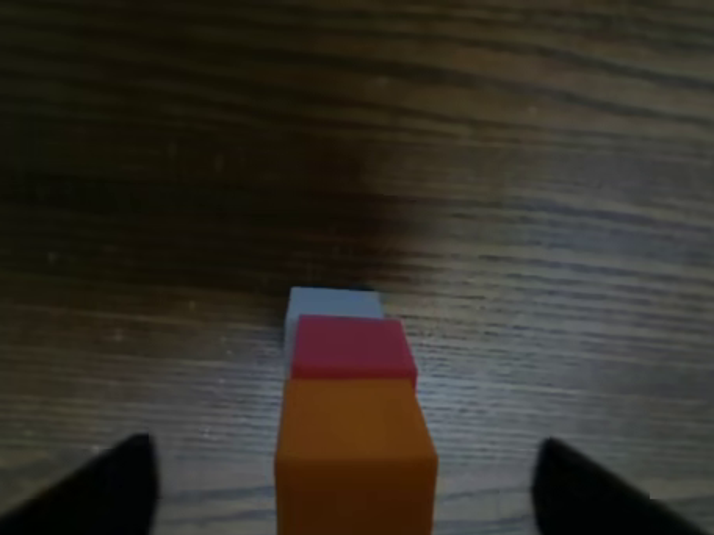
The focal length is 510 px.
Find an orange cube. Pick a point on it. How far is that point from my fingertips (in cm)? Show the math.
Where the fingertips would meet: at (339, 469), depth ≈ 9.6 cm
Orange cube: at (354, 446), depth ≈ 8.3 cm
Forward = object depth − fingertip depth = 8.3 − 9.6 = -1.3 cm
Right of the fingertips ≈ 0.2 cm
Down from the fingertips ≈ -0.9 cm
Total distance = √(forward² + right² + down²) = √((-1.3)² + 0.2² + (-0.9)²) = 1.6 cm
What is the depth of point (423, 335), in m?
0.157
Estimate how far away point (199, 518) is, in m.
0.174
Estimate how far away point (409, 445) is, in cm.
8.3
